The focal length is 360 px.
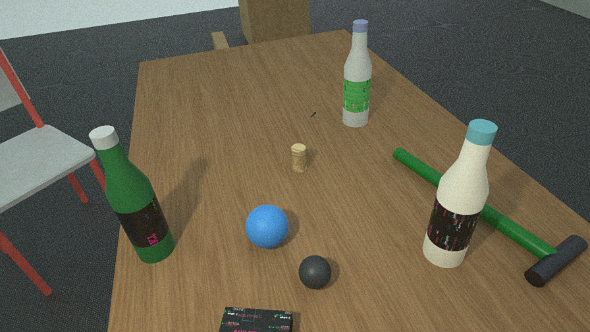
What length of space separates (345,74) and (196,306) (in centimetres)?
54.0

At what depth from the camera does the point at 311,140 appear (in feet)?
2.656

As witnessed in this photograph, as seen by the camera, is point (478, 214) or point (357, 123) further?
point (357, 123)

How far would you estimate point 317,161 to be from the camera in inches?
29.50

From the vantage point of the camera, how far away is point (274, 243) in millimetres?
552

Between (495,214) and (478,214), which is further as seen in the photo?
(495,214)

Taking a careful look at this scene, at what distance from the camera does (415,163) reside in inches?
27.18

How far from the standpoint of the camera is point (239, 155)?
0.781m

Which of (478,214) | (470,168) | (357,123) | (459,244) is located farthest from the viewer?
(357,123)

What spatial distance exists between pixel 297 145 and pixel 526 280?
1.404ft

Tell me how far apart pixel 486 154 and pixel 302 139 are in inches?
17.62

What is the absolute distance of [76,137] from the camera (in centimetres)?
235.5

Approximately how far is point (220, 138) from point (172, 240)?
311 mm

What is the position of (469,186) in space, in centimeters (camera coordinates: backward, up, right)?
(-44.1, -2.5, 21.5)

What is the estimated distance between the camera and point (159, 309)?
0.509 metres

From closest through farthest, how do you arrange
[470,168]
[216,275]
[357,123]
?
1. [470,168]
2. [216,275]
3. [357,123]

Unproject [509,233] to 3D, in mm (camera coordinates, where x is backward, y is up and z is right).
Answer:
(-557, -105, 333)

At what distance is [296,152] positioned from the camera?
2.267 ft

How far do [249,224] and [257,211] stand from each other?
0.022 metres

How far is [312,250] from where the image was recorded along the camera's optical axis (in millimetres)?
574

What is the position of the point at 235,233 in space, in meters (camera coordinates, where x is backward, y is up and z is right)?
(-0.611, -0.115, -0.101)

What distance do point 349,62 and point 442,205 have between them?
39.7 cm

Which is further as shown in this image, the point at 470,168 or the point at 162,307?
the point at 162,307
